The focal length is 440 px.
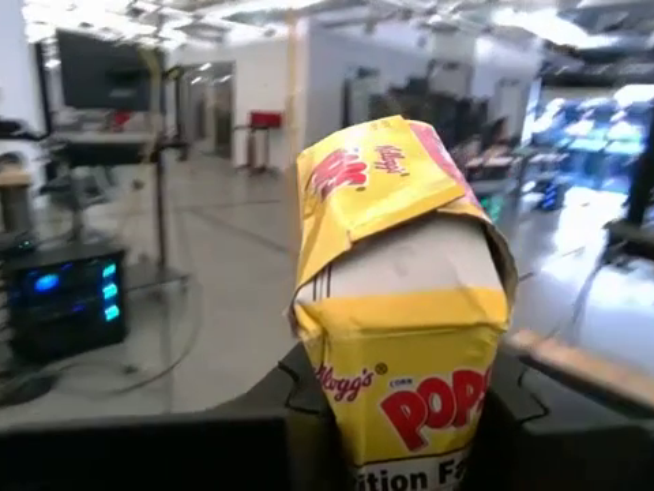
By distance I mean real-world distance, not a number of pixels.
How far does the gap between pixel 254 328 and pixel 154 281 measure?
2.342ft

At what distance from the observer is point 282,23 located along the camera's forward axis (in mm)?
5145

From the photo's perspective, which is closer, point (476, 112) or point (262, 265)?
point (262, 265)

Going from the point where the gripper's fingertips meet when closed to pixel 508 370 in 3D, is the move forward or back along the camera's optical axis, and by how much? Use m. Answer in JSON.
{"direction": "back", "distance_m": 0.037}

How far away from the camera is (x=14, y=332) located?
6.333 feet

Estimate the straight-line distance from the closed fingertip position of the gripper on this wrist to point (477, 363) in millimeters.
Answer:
48

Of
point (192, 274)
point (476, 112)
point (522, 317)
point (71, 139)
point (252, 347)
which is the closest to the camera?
point (252, 347)

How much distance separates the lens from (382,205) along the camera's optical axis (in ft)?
0.218

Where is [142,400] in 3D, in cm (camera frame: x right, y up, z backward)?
(-74.5, -62.7, -180.7)

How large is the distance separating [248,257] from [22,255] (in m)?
1.744

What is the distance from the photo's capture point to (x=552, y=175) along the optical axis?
4.748 m

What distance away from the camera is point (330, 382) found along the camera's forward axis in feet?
0.215

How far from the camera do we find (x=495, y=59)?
470.7cm

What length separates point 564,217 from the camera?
15.719ft

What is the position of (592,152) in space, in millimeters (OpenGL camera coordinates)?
(2803, 987, -4515)

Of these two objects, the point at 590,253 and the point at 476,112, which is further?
the point at 476,112

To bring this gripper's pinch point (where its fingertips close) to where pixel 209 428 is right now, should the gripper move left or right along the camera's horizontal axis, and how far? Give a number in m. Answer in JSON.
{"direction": "left", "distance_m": 0.025}

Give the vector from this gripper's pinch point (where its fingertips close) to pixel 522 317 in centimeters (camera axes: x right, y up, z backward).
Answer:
(125.6, -44.6, -268.9)

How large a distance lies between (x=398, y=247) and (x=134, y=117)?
2797mm

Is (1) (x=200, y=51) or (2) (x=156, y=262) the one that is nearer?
(2) (x=156, y=262)

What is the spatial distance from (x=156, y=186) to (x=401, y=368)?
9.414 feet

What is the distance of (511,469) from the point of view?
0.059 m

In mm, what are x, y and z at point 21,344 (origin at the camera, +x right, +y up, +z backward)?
(-1316, -426, -1944)

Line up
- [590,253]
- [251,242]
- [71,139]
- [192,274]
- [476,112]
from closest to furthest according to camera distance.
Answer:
[71,139], [192,274], [251,242], [590,253], [476,112]

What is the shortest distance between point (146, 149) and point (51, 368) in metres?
1.231

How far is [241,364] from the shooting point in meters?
2.100

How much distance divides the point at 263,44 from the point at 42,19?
283.3 centimetres
